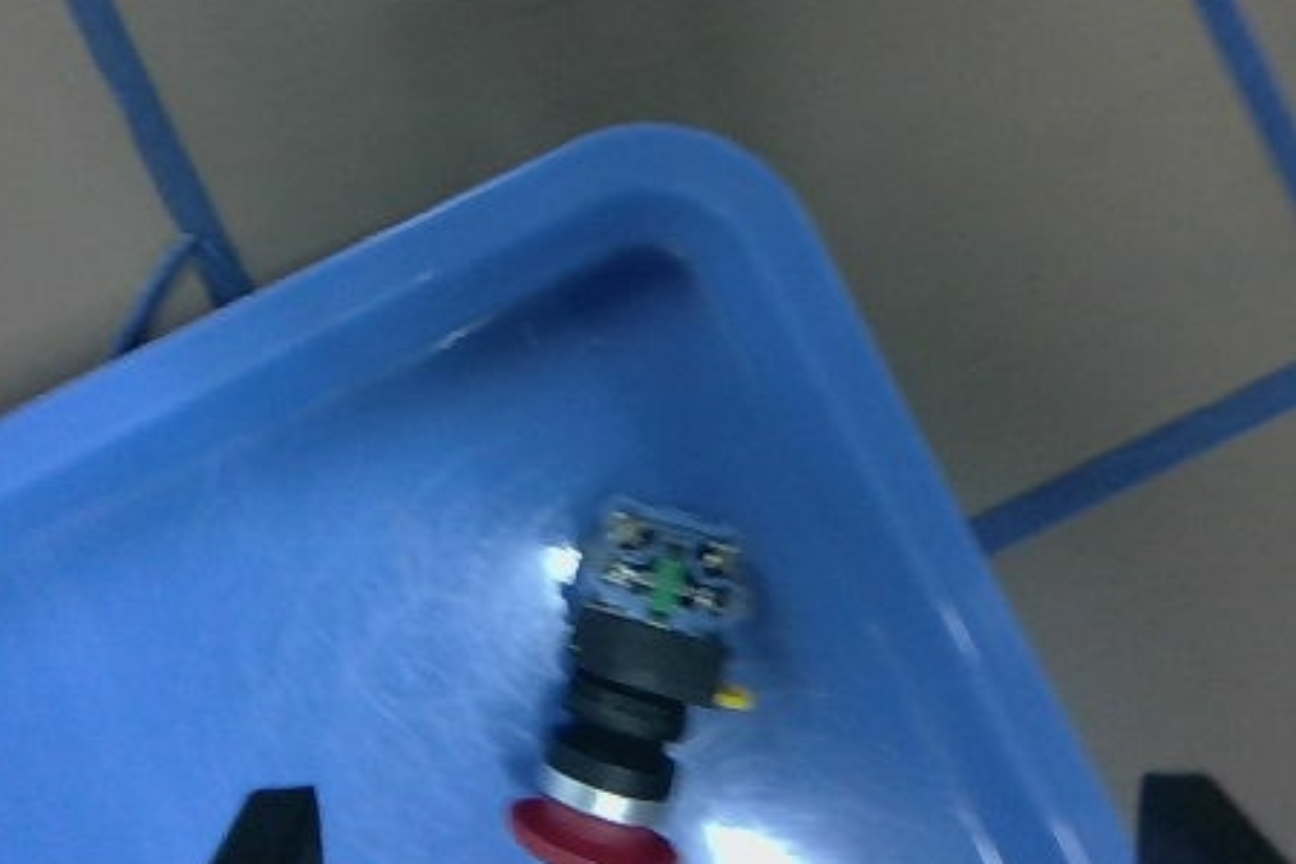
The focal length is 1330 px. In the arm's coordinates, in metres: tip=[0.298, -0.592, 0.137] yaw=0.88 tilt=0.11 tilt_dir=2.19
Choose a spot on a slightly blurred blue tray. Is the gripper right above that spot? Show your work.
Slightly blurred blue tray: pixel (205, 612)
Spot straight below the gripper: (658, 598)
Gap right in the picture: about -0.098 m
Gap up in the picture: about -0.003 m
Picture right, in the arm's axes = (cos(yaw), sin(yaw)) = (cos(0.88), sin(0.88)) = (0.637, 0.771)
Picture up, in the arm's axes = (-sin(yaw), cos(yaw)) = (-0.771, 0.637)
Move = gap right * picture right + gap up * picture up = -0.098 * (0.637, 0.771) + (-0.003) * (-0.771, 0.637) = (-0.060, -0.077) m
Target = tip + move = (0.298, -0.592) + (-0.060, -0.077) = (0.238, -0.669) m
Length of the move = sqrt((-0.060)^2 + (-0.077)^2) = 0.098 m
Lined up (within 0.02 m)? 0.098 >= 0.02, so no
